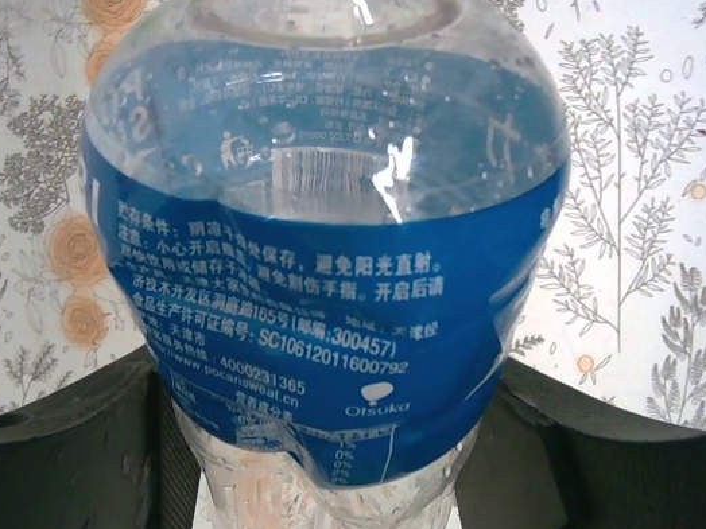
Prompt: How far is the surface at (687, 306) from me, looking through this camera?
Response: The surface at (687, 306) sits 28.9 cm from the camera.

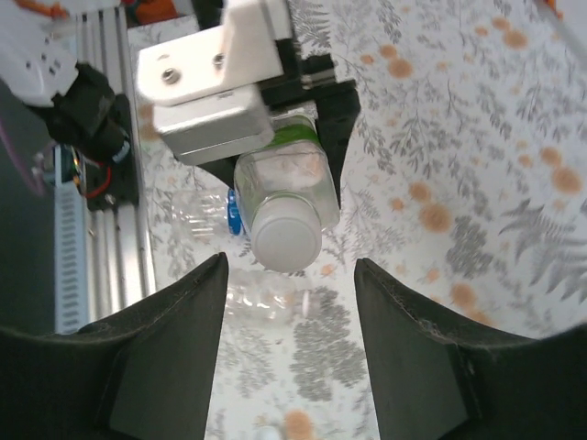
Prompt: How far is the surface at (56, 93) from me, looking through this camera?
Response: The surface at (56, 93) sits 39.1 cm from the camera.

